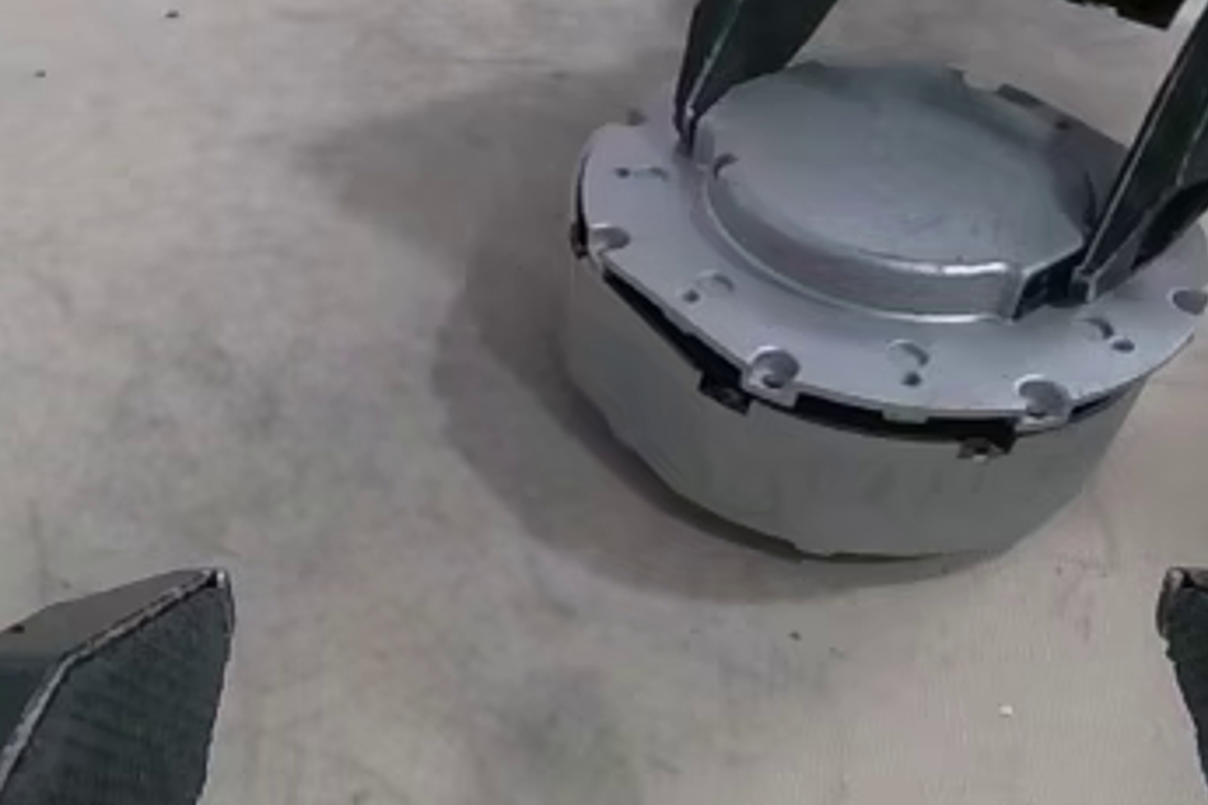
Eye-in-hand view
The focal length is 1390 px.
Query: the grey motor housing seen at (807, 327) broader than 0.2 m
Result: no
